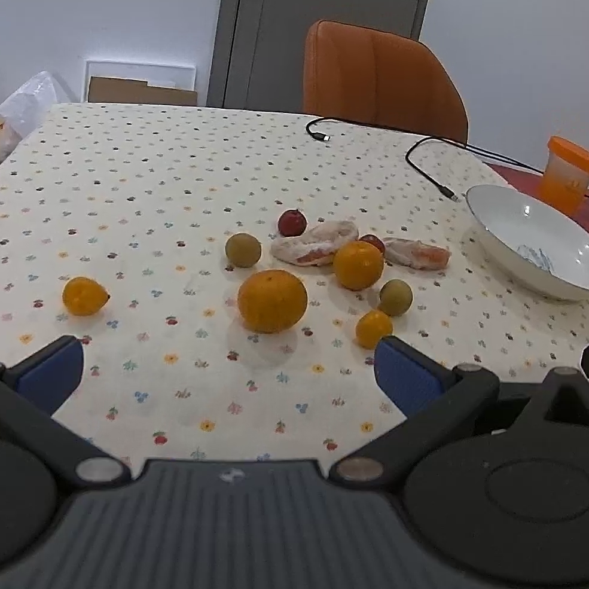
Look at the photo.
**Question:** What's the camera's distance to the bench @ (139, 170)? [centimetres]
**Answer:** 45.0 cm

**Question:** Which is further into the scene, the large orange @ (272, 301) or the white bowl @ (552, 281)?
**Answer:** the white bowl

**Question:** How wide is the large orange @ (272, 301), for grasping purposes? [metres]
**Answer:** 0.045 m

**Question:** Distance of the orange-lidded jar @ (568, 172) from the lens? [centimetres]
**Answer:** 52.1 cm

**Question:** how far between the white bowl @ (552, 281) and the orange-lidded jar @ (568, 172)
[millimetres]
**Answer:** 320 mm

